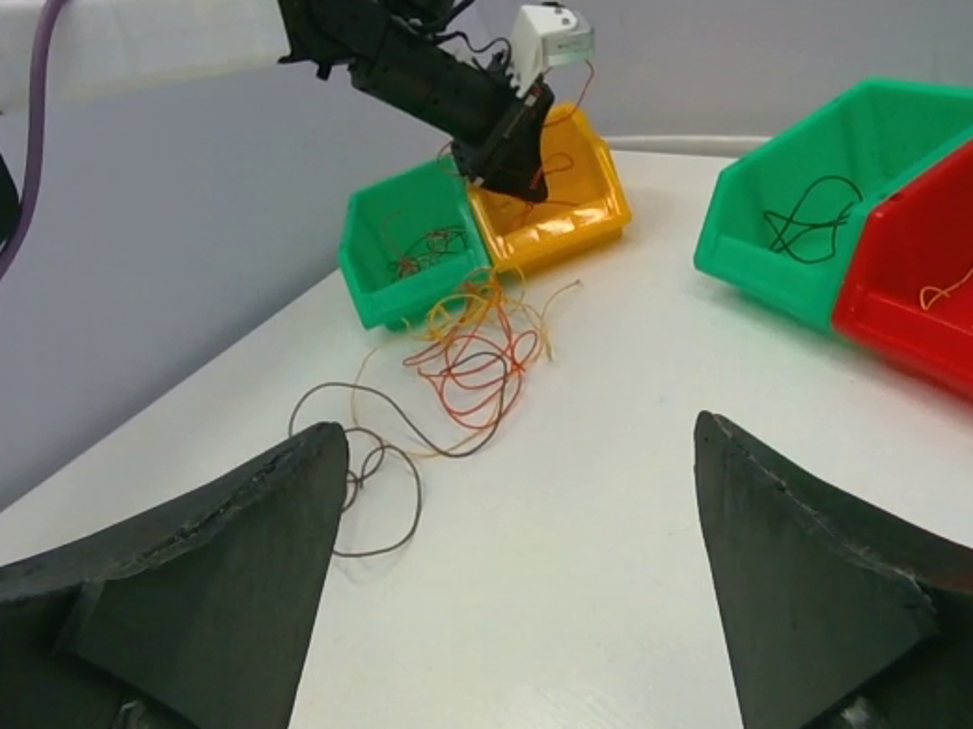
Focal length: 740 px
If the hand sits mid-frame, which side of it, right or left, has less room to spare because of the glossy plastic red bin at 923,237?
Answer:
right
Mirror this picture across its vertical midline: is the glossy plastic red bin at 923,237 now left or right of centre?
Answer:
left
